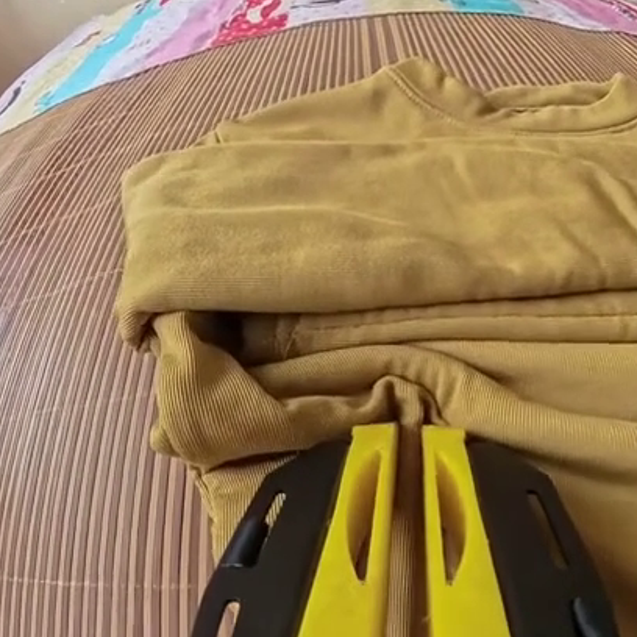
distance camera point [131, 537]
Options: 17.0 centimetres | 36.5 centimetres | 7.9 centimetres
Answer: 17.0 centimetres
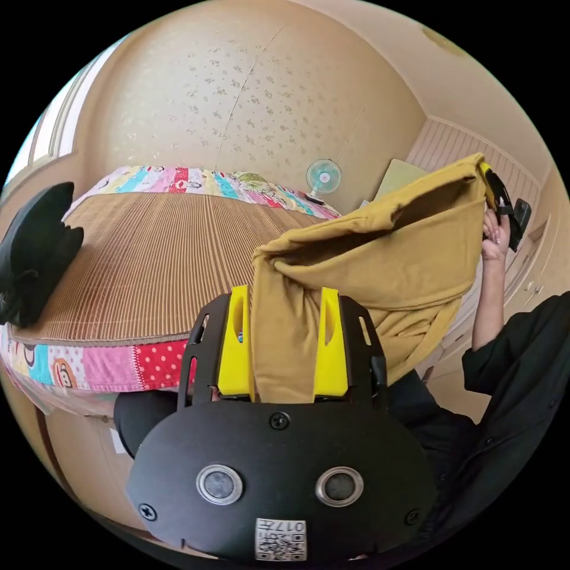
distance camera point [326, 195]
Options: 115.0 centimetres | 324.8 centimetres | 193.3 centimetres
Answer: 193.3 centimetres
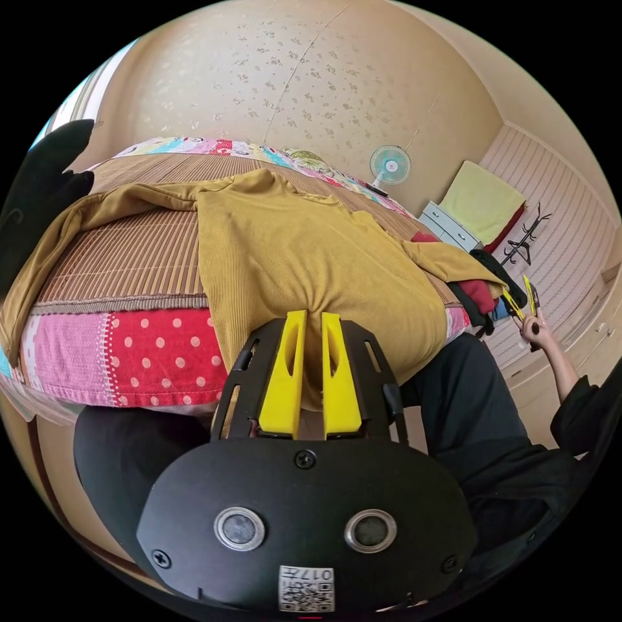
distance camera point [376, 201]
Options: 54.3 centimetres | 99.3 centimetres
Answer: 99.3 centimetres
